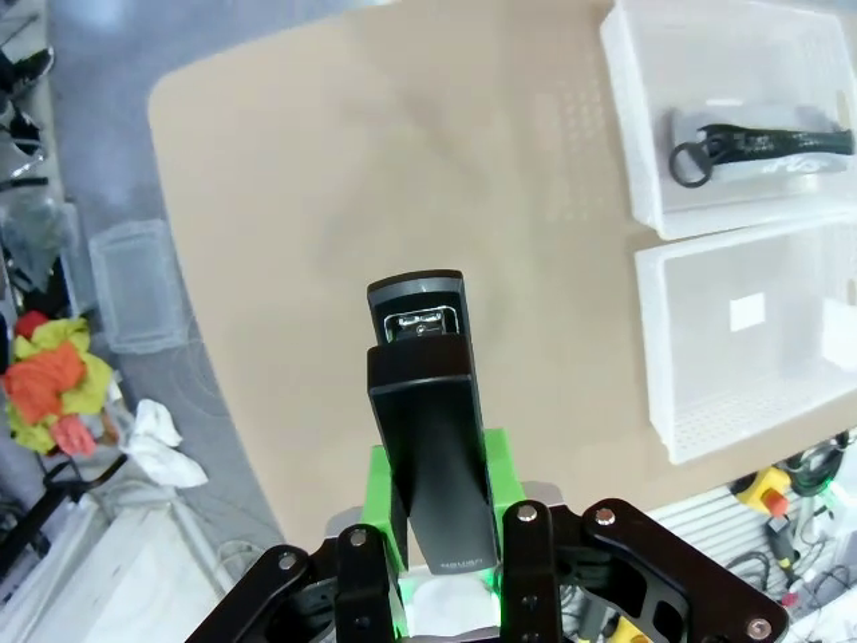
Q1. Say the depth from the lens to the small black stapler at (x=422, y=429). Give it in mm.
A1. 122 mm

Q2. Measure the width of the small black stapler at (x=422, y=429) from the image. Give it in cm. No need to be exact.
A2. 3 cm

